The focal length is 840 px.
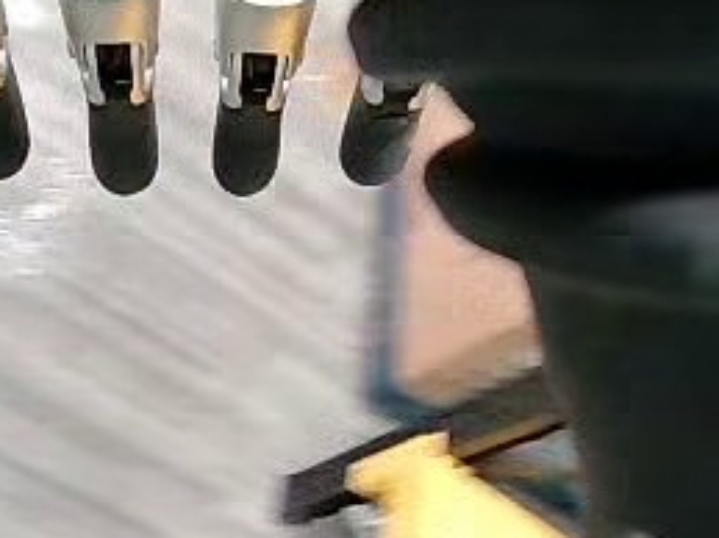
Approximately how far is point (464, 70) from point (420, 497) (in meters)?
0.60

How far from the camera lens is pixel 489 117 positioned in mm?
65

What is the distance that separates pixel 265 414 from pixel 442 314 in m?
0.22

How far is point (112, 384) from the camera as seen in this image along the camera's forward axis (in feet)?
2.31

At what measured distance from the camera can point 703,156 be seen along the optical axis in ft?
0.18

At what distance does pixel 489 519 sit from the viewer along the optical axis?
648mm

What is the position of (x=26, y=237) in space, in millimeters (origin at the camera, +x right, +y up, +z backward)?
(-293, 28, -706)

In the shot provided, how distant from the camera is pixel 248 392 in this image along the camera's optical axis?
80.7 centimetres

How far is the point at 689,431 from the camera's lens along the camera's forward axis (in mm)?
60

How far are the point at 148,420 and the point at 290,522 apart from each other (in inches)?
6.35

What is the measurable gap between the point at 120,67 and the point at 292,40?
0.04 m

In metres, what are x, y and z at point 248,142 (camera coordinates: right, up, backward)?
(-0.023, 0.026, -0.172)

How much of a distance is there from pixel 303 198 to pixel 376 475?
1.331 ft

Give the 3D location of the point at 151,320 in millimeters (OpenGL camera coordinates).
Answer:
(-194, -49, -763)

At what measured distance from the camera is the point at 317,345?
90.5 cm

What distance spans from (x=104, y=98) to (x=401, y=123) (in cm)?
6.0

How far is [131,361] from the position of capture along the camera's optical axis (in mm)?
727

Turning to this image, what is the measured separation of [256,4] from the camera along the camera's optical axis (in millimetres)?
128
